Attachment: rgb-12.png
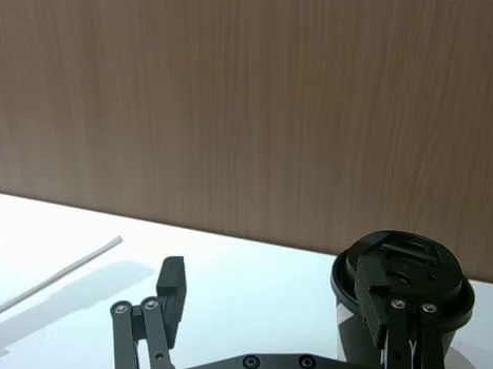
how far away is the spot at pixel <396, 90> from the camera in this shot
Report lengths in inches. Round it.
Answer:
15
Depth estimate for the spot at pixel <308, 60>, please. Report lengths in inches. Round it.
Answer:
16
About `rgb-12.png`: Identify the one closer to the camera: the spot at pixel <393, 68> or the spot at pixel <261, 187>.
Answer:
spot at pixel <393, 68>
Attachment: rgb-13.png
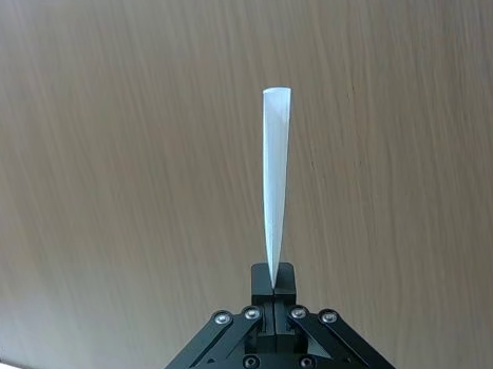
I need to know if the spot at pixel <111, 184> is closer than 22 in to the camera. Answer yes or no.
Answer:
Yes
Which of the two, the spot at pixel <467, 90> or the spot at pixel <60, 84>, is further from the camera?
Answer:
spot at pixel <60, 84>
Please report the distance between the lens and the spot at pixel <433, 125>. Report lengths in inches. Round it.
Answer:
11
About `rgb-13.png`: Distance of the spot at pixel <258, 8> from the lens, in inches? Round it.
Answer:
12
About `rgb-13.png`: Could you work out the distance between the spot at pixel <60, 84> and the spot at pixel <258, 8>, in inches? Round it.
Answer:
9
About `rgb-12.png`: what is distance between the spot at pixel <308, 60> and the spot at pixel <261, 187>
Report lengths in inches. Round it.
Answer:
6
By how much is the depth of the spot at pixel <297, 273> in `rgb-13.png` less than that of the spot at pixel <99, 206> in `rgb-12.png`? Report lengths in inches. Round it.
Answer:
8
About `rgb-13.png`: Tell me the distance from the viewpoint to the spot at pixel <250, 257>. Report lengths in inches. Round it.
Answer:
15
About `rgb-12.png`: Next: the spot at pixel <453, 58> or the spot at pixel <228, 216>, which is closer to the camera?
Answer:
spot at pixel <453, 58>
